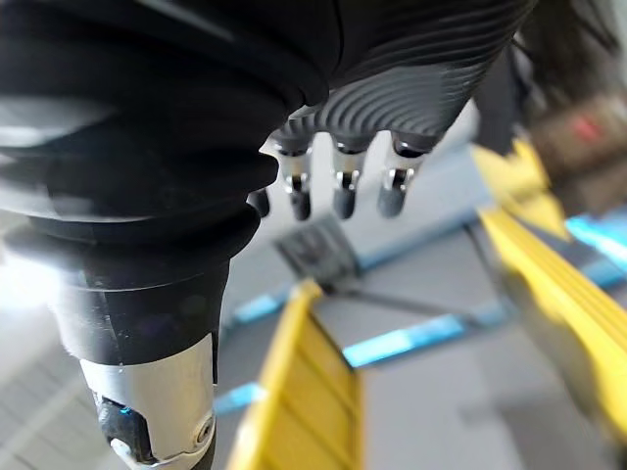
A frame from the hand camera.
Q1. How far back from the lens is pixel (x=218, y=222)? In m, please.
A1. 0.068 m, roughly.

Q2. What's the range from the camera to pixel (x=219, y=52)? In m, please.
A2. It's 0.047 m away.

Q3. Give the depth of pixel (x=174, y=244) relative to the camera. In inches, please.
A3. I'd say 2.4 in.

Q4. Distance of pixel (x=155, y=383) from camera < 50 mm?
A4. No.

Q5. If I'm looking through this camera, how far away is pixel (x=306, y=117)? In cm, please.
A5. It's about 9.3 cm away.

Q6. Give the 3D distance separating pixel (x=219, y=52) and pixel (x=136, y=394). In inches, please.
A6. It comes to 3.1 in.

